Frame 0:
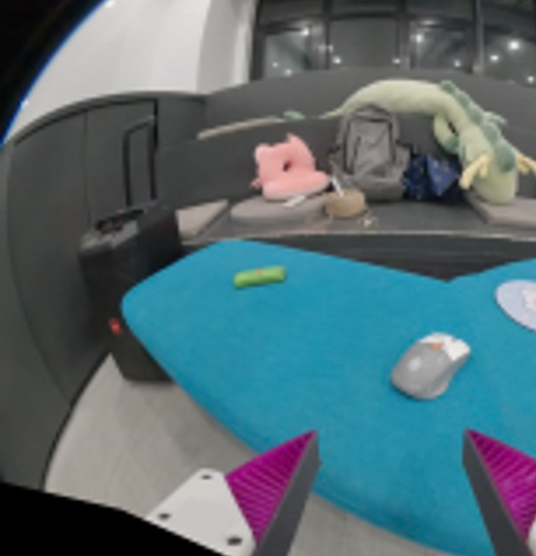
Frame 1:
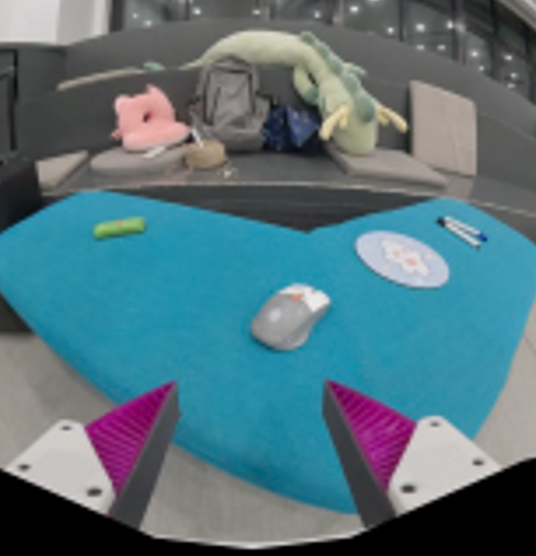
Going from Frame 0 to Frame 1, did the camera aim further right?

yes

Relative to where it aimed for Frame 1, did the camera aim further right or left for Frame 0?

left

